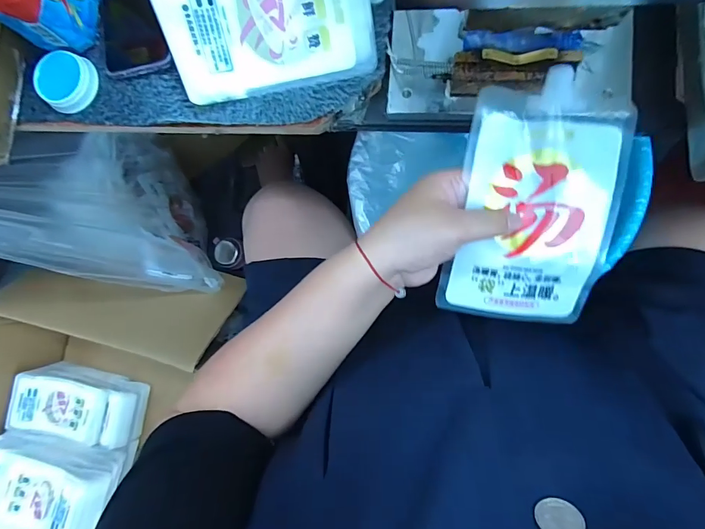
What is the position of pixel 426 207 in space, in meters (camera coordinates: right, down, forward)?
(0.055, -0.043, 0.293)

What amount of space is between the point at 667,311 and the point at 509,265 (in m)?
0.264

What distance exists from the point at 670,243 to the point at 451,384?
461 mm

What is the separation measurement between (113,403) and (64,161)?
51.3cm

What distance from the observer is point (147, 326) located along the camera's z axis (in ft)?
2.992

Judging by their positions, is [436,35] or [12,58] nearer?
[436,35]

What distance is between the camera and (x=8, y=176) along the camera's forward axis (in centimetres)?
57.2

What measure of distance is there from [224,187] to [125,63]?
59.0 cm

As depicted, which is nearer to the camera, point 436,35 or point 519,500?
point 519,500

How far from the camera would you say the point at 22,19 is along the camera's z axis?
0.365 m

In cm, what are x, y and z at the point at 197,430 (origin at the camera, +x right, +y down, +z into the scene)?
(-12.8, 13.6, 32.5)

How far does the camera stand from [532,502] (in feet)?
0.759

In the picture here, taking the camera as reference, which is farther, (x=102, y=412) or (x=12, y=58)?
(x=102, y=412)

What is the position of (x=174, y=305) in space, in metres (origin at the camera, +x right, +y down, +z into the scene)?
(-0.429, 0.098, 0.950)

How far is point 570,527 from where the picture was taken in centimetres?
21.8

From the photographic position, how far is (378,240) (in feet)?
0.996

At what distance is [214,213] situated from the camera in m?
0.996

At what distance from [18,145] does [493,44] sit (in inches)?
26.16

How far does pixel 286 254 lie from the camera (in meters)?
0.516

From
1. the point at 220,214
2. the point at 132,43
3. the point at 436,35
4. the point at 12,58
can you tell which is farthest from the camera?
the point at 220,214

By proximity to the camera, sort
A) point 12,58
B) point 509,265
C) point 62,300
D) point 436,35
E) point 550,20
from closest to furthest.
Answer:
point 550,20, point 509,265, point 436,35, point 12,58, point 62,300

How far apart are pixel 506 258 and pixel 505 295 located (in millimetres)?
34

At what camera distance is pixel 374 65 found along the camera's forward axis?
14.95 inches
